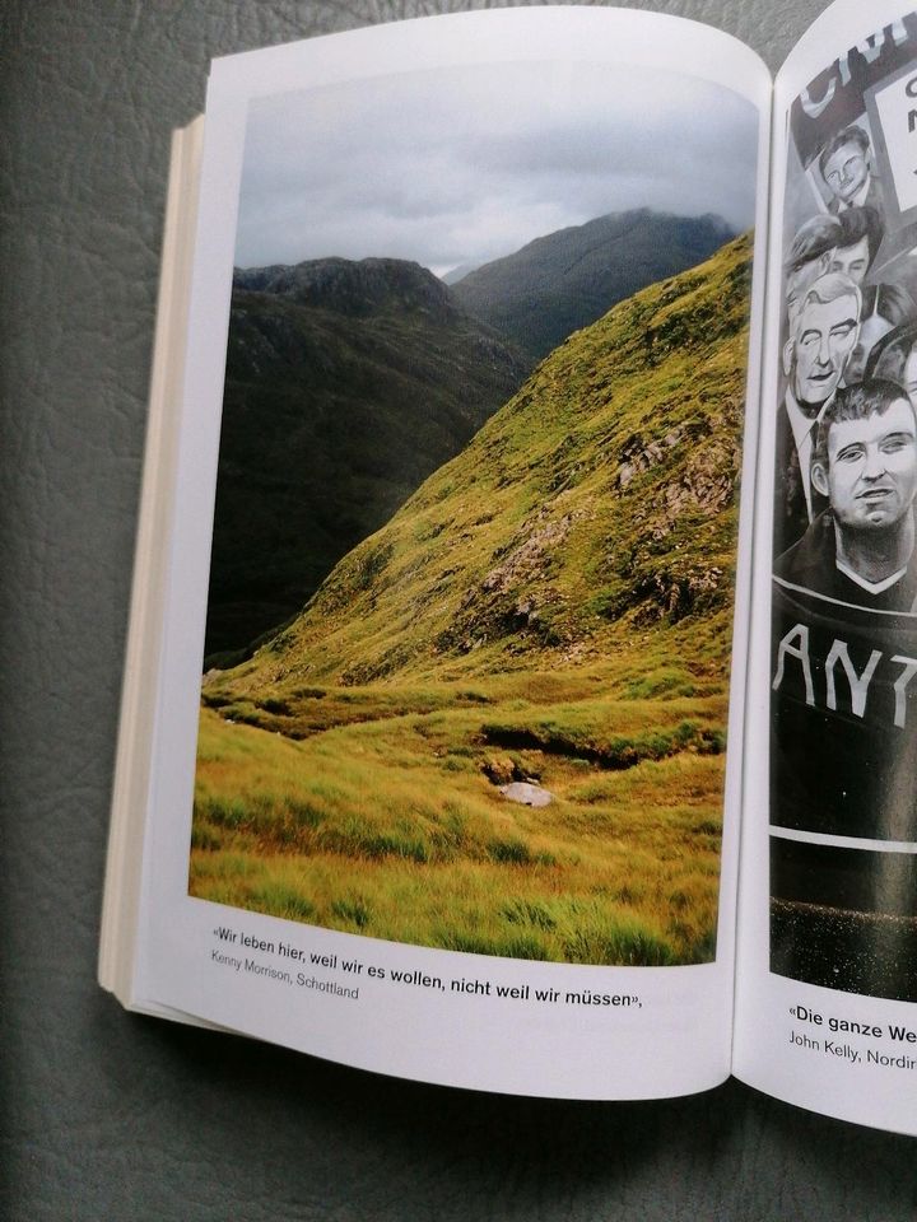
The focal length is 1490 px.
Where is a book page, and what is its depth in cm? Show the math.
Position in the image: (466, 558)
Edge pixels: (436, 1077), (489, 15)
Size in pixels = sqrt((489 - 436)**2 + (1077 - 15)**2) = 1063 px
True size ~ 19.8 cm
Distance from the camera = focal length * true size / size in pixels = 1490 * 19.8 / 1063 = 27.8 cm
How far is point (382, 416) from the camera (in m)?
0.287
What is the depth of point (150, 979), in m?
0.293
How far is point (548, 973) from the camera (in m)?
0.266
